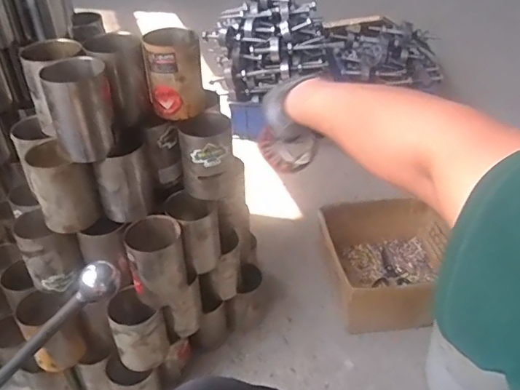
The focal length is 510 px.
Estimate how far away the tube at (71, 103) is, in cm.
76.4
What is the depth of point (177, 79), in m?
0.81
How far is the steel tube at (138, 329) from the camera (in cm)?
90.3
